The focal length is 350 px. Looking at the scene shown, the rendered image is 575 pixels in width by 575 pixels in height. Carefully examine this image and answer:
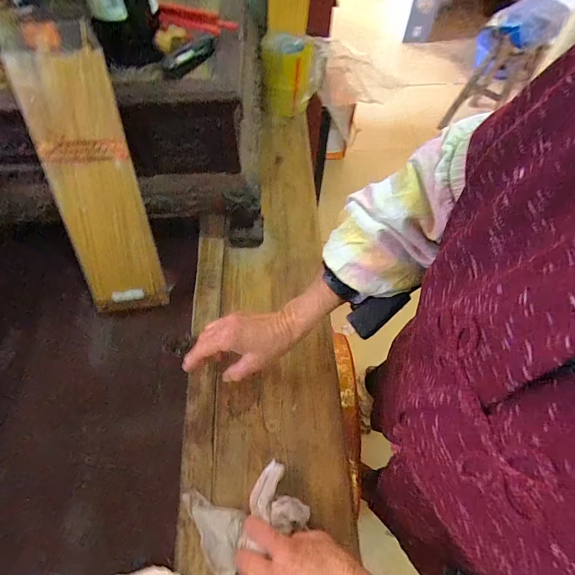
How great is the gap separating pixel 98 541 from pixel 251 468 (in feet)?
0.689

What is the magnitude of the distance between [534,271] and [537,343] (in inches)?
1.68

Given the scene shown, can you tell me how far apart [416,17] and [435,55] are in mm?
328

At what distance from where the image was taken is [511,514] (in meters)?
0.179

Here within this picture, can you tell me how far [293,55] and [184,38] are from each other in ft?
1.367

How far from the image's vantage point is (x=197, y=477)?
0.427 meters

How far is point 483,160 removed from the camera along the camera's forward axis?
233mm

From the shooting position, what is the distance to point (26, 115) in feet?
1.285

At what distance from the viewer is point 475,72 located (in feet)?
5.714

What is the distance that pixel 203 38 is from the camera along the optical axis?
452 millimetres

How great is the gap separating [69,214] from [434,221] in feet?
1.430

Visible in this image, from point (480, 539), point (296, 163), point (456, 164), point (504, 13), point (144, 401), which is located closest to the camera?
point (480, 539)

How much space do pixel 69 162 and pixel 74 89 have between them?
0.262ft

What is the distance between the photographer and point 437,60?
2384 mm

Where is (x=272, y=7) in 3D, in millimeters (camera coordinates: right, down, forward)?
(-43, -761, 1009)

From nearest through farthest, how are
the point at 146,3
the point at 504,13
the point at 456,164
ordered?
the point at 456,164 < the point at 146,3 < the point at 504,13

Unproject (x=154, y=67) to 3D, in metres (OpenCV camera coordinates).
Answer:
(-0.164, -0.269, 0.443)

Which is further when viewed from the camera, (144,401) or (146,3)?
(144,401)

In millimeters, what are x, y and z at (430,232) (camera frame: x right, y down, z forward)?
(126, -47, 321)

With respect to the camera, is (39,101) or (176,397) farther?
(176,397)

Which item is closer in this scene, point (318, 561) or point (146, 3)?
point (318, 561)

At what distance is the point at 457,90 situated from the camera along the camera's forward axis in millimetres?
2012

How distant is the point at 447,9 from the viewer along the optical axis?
2205 millimetres
